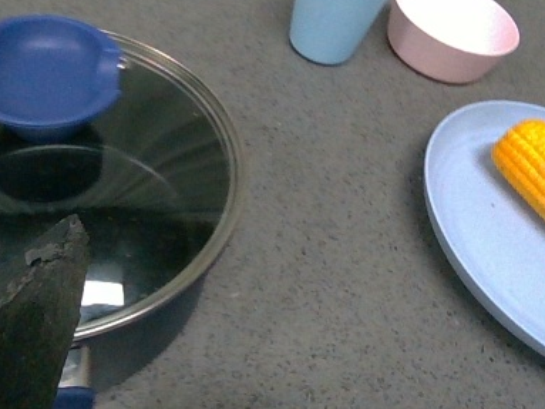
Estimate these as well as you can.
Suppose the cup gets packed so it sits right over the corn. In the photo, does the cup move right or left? right
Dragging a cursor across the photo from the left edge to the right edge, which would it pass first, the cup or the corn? the cup
